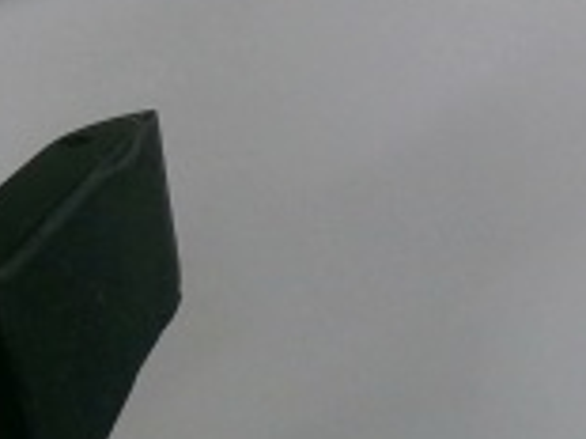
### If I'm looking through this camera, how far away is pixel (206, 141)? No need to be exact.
21 cm

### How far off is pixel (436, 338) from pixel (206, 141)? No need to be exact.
7 cm

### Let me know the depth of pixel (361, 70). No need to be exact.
22 cm

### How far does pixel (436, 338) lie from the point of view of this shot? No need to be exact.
19 cm

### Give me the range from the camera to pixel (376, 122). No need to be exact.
21 cm

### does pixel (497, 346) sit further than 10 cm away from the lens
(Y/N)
Y

